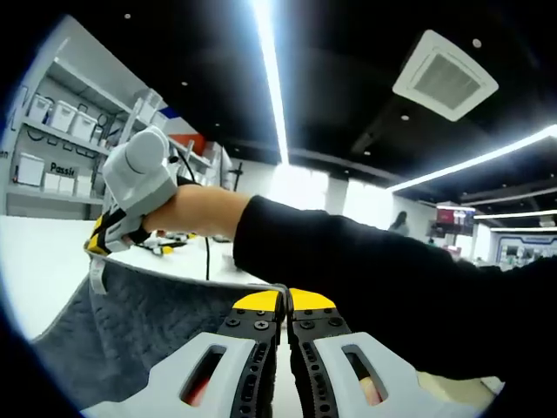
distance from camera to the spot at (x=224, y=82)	2.21 m
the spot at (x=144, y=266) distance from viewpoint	0.47 m
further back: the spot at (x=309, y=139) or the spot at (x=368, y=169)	the spot at (x=368, y=169)
